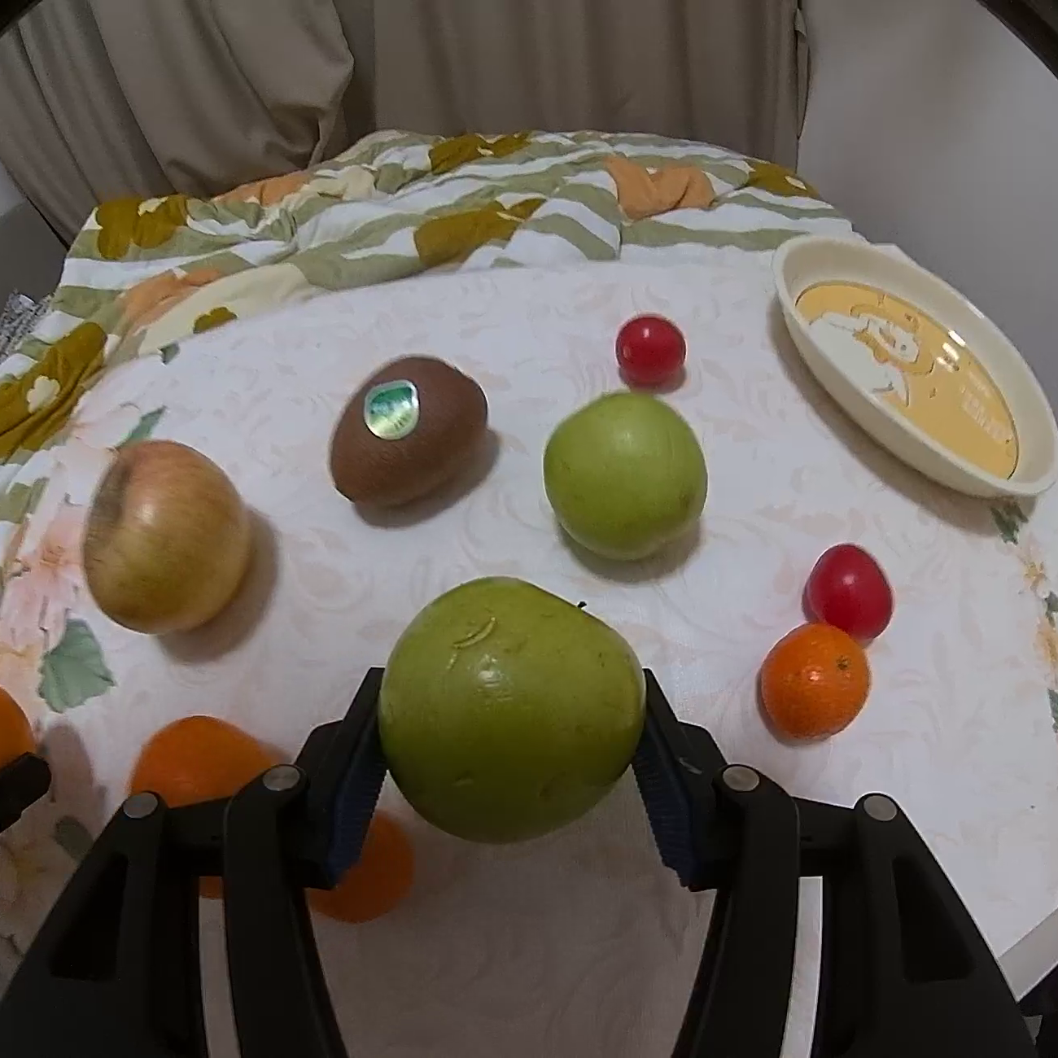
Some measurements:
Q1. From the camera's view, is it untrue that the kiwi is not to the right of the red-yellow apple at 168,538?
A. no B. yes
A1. B

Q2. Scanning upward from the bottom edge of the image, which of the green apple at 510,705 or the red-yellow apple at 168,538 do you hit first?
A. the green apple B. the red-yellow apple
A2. A

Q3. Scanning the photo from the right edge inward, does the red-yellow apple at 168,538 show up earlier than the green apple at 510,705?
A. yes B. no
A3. B

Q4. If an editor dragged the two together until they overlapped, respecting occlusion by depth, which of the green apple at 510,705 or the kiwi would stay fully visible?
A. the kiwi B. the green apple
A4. B

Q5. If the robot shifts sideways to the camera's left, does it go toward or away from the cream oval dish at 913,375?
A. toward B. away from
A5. B

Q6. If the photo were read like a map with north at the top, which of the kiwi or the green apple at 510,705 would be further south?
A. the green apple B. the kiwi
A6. A

